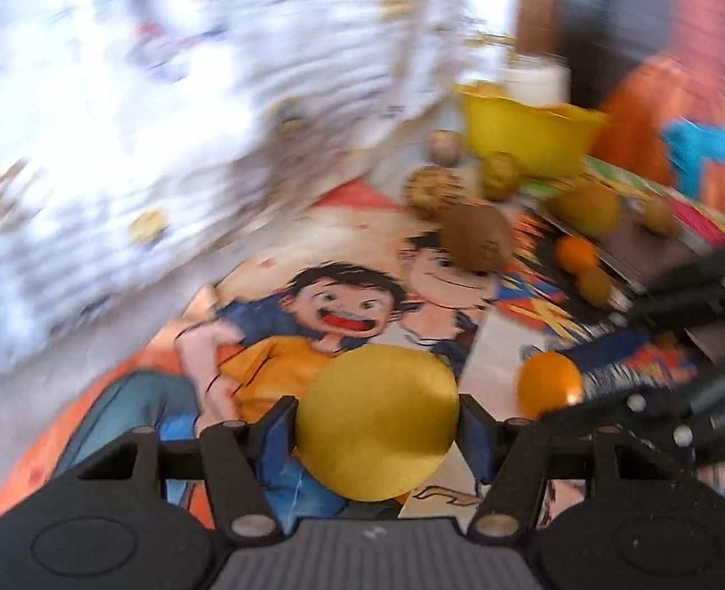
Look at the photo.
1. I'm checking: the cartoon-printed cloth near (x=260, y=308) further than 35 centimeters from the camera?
no
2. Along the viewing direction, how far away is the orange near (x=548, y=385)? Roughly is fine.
17 centimeters
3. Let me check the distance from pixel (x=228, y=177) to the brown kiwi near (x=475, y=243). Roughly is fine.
17 centimeters
